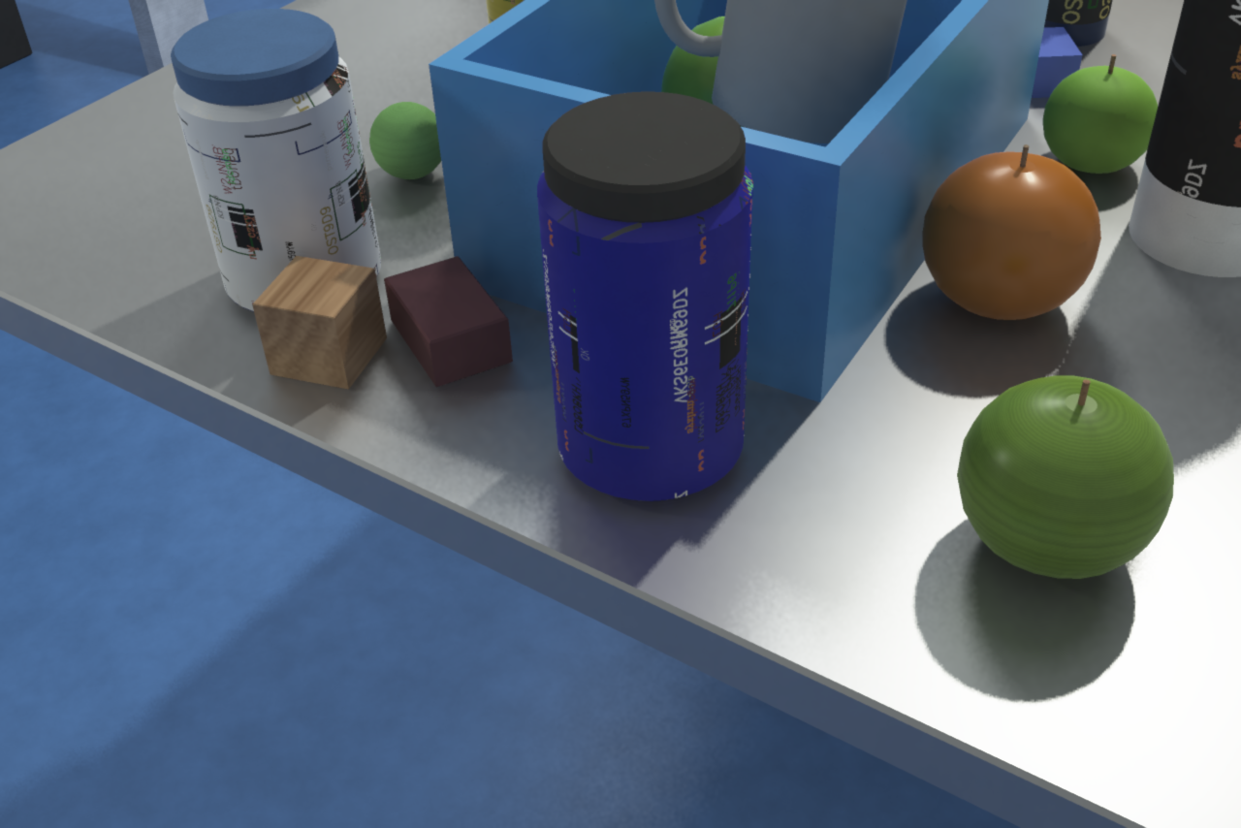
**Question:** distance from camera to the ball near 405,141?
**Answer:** 0.736 m

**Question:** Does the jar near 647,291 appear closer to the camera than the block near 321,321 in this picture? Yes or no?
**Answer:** yes

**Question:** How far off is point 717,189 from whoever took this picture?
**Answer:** 0.471 m

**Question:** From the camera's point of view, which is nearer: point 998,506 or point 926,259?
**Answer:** point 998,506

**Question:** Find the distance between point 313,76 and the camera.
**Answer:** 0.596 m

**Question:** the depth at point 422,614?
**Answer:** 1.592 m

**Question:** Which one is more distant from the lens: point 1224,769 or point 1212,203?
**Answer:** point 1212,203

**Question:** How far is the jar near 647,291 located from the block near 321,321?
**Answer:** 0.183 m

